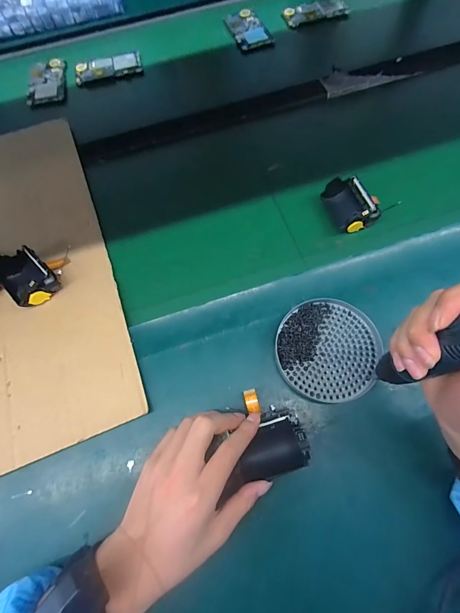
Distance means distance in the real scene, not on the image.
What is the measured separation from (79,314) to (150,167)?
259mm

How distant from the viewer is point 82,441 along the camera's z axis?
330mm

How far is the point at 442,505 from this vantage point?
302 mm

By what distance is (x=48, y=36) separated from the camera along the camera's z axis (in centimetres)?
62.0

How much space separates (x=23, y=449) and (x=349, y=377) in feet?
1.170

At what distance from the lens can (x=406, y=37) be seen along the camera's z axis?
81.0 centimetres

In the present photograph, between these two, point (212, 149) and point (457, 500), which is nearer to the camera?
point (457, 500)

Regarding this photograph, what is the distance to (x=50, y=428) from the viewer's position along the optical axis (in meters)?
0.340

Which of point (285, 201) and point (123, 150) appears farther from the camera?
point (123, 150)

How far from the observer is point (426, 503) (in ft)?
1.005

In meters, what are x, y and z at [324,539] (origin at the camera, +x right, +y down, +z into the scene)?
(0.091, 0.224, 0.302)

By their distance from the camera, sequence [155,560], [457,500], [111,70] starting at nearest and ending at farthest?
[155,560], [457,500], [111,70]

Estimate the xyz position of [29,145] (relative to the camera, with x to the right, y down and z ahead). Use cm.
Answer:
(-31.8, -25.4, 49.7)

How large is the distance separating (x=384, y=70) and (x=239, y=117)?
256 mm

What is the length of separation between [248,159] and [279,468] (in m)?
0.437

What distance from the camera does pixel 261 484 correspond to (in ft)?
0.974

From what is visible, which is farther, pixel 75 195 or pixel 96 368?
pixel 75 195

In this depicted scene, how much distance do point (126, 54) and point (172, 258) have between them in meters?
0.454

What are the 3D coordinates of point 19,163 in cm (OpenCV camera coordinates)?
(-32.4, -22.0, 48.3)

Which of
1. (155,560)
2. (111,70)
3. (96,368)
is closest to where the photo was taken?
(155,560)

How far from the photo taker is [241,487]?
0.294m

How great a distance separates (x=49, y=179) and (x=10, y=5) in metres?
0.429

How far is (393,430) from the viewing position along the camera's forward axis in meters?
0.332
